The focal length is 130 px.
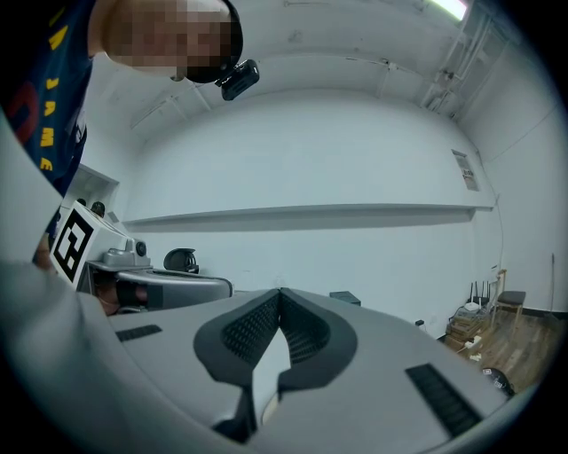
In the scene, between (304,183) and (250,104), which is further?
(250,104)

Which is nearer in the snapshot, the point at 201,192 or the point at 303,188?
the point at 303,188

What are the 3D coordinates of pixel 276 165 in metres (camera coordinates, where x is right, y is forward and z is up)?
(-0.060, 1.036, 0.478)

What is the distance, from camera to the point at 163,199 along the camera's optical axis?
46.49 inches

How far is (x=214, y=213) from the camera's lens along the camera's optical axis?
1.078m

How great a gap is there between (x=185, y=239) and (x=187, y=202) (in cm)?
37.9

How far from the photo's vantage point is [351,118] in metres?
1.041

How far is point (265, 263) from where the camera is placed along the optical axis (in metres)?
1.029

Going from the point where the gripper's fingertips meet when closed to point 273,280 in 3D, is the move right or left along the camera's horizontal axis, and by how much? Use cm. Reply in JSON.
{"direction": "left", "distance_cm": 7.1}

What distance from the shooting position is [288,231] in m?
1.055

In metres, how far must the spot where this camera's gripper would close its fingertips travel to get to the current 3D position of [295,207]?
0.896

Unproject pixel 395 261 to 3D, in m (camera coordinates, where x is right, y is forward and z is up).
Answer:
(0.911, 0.886, -0.305)

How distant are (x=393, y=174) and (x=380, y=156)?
0.190 m

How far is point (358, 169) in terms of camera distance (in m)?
0.928

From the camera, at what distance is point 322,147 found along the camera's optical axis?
1012 millimetres

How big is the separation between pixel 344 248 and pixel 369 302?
1.606 ft

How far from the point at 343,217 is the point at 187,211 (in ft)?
4.495

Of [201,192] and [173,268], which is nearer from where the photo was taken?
[173,268]

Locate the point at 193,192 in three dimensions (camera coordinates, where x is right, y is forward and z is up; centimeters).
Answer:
(-86.7, 111.9, 29.8)

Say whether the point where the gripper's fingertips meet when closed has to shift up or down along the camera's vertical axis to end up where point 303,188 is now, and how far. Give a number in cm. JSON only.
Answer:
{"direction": "up", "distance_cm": 31.6}

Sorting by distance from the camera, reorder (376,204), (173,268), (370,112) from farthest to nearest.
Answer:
(370,112) > (376,204) > (173,268)

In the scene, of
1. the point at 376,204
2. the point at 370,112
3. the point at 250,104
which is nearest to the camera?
the point at 376,204

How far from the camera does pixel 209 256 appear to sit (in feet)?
3.630

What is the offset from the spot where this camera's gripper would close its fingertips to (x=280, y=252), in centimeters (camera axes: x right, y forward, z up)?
(-1.6, 92.6, -16.9)

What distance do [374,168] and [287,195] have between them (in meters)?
0.749

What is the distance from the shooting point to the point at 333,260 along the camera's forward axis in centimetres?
96.7

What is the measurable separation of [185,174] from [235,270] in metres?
1.134
